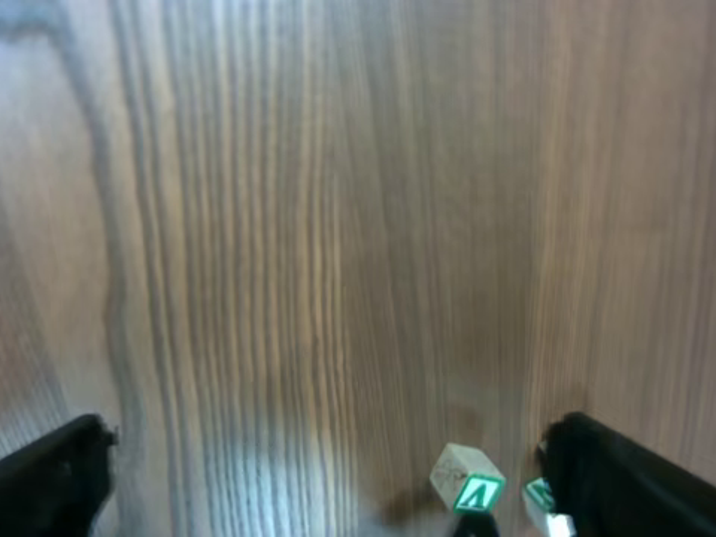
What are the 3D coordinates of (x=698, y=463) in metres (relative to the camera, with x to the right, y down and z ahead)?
(0.281, 0.161, 0.409)

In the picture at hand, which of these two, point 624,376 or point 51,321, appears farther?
point 624,376

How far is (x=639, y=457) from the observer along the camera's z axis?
7.5 centimetres

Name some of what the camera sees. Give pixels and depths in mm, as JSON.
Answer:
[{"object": "small green-printed cube", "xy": [467, 485], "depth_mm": 297}]

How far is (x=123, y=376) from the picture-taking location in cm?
24.3

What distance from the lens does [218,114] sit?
222mm

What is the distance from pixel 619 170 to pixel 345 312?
0.19 meters

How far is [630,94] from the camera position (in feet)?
0.94

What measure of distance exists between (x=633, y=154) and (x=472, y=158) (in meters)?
0.11

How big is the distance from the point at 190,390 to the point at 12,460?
0.636ft

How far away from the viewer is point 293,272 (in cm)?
25.5

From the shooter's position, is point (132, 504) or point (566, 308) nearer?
point (132, 504)

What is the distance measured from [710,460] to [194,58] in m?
0.49

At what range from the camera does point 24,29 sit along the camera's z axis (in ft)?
0.62

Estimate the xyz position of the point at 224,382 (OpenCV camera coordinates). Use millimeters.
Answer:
(-73, 62, 261)

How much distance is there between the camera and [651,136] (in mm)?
300

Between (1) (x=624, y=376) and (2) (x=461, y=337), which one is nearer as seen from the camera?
(2) (x=461, y=337)

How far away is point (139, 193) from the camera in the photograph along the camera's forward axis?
0.22 m
